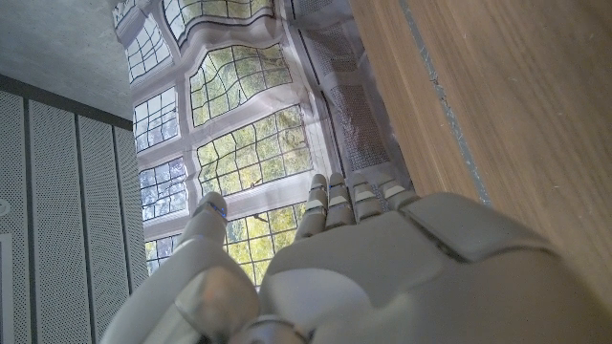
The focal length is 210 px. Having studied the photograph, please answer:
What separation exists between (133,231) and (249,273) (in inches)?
47.95

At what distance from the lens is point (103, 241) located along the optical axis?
3.865ft

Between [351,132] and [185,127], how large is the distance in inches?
19.93

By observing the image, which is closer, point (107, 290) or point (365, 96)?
point (365, 96)

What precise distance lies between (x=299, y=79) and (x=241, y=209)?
35.3 cm

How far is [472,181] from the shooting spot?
0.864ft

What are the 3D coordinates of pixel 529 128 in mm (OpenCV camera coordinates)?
(179, -36, 167)

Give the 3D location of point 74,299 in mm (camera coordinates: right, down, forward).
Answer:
(-1069, 527, 1002)

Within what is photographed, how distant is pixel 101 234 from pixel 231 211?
1.116 meters

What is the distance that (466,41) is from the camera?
20.7 cm

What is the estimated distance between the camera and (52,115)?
1144mm

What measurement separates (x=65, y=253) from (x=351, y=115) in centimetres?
143.1

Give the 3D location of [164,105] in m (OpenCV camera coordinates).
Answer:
(-0.456, -0.222, 0.711)

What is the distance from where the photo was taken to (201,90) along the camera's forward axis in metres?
0.658

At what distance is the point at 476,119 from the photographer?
224mm

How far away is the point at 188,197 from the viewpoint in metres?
0.638

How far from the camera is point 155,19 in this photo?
735 mm

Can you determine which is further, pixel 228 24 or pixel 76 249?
pixel 76 249

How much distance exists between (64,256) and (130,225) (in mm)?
329

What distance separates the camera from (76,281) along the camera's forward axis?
1.029 meters

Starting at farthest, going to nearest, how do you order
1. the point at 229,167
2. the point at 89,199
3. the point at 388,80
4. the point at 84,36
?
the point at 89,199
the point at 84,36
the point at 229,167
the point at 388,80

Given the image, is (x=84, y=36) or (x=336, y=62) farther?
(x=84, y=36)

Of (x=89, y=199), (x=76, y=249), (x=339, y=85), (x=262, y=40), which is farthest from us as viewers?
(x=89, y=199)
